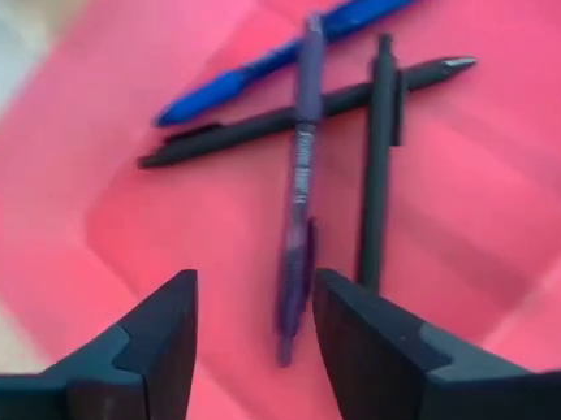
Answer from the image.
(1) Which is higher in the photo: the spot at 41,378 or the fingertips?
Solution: the fingertips
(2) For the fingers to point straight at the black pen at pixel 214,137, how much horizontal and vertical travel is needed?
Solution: left by 0.013 metres and up by 0.022 metres
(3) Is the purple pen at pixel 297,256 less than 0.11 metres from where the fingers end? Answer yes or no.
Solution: yes
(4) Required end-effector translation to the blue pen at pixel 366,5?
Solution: right by 0.048 metres, up by 0.075 metres and forward by 0.092 metres
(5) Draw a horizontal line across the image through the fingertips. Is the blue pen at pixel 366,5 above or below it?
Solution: above
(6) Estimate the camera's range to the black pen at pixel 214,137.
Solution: about 0.185 metres
